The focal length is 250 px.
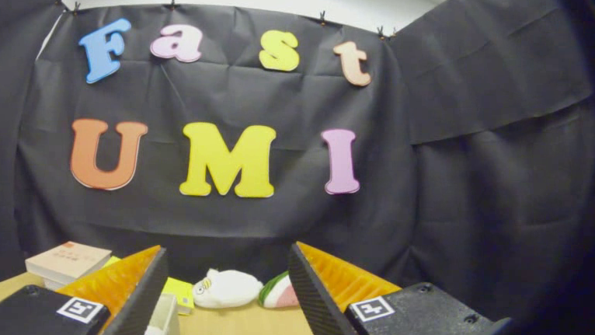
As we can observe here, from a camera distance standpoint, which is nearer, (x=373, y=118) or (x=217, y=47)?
(x=217, y=47)

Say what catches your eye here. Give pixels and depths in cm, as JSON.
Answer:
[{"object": "dark cloth wall", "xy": [223, 224], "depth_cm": 89.1}]

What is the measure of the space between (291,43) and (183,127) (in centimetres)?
72.8

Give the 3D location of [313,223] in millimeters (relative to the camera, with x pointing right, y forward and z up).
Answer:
(75, 1023, -265)

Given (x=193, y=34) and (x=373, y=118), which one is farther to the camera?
(x=373, y=118)

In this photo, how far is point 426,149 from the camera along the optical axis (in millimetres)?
1166

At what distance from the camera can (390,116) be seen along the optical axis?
1.230 m

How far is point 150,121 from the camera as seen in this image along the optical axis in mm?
822

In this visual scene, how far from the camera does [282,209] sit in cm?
98.2

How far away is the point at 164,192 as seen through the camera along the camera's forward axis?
81.6cm

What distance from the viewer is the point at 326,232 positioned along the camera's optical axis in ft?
3.469

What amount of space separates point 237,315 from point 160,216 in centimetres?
50.1

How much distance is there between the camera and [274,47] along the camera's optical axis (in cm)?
106.7

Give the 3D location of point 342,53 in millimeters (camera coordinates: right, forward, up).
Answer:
(285, 1219, 689)

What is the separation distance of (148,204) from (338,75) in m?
1.097

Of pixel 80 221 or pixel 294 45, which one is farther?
pixel 294 45

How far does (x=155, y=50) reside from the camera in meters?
0.827

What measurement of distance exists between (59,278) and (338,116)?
123.1 cm
